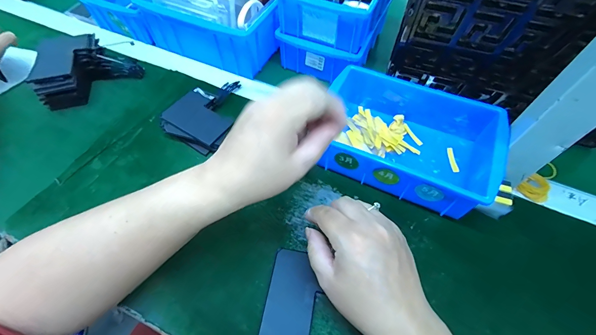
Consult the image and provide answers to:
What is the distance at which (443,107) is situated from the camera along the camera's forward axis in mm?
374

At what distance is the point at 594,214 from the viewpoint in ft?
1.118

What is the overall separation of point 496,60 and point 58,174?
1.738ft

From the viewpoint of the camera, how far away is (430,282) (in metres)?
0.298

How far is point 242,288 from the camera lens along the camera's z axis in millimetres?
291

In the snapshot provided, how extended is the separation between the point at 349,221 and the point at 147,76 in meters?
0.413

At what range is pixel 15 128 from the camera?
1.305 ft

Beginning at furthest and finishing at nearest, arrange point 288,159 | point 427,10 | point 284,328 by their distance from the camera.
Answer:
1. point 427,10
2. point 284,328
3. point 288,159

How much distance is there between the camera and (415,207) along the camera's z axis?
0.340m

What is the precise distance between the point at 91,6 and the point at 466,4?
54.7cm

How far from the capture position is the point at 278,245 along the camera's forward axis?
1.030 feet

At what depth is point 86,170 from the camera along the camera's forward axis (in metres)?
0.362

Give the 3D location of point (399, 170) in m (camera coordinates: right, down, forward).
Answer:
(0.107, 0.003, 0.305)

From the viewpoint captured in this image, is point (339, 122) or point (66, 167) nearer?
point (339, 122)

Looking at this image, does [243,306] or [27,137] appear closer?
[243,306]

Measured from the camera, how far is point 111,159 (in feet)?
1.219

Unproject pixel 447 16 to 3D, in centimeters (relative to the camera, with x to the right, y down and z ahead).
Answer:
(15.4, -15.5, 29.9)

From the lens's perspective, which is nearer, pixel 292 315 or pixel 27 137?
pixel 292 315

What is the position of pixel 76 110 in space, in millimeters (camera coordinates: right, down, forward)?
(-322, -83, 421)

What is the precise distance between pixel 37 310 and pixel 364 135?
34.8 cm

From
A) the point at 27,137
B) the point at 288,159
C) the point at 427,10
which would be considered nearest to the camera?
the point at 288,159

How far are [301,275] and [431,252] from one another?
14.5cm

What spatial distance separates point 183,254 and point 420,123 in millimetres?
339
